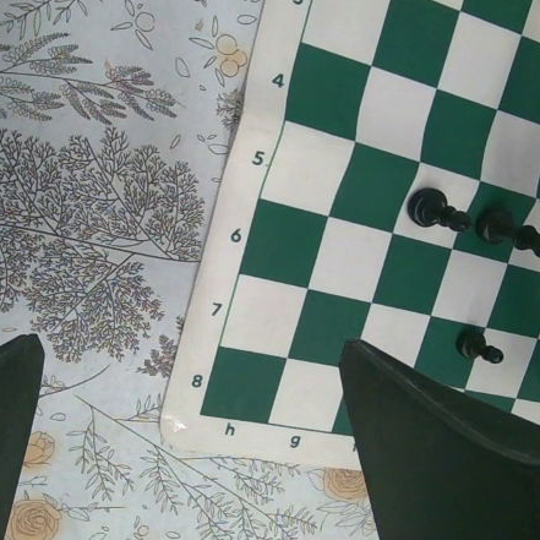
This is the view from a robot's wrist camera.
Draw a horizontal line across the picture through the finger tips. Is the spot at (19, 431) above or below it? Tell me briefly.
In the picture, the spot at (19, 431) is below the finger tips.

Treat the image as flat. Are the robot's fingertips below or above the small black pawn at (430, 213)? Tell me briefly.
The robot's fingertips appear below the small black pawn at (430, 213) in the image.

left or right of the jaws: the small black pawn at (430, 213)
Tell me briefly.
For the small black pawn at (430, 213), it's right.

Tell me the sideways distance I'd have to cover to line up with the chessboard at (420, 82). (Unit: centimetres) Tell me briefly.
For the chessboard: 10.8 centimeters right.

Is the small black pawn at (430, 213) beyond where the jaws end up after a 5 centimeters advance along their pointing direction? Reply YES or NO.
YES

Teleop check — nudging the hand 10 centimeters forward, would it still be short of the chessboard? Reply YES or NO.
YES

